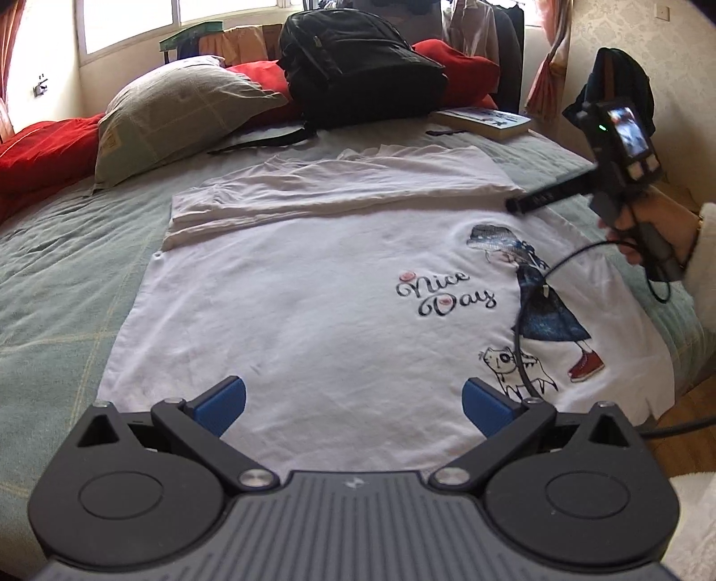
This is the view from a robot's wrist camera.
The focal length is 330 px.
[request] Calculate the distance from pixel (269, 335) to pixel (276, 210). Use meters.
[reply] 0.173 m
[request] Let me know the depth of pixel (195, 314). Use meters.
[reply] 0.236 m
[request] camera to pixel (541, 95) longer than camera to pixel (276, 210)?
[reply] Yes
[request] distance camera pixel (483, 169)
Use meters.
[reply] 0.414 m
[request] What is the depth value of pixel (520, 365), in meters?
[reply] 0.200 m
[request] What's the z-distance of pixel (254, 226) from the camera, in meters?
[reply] 0.325 m
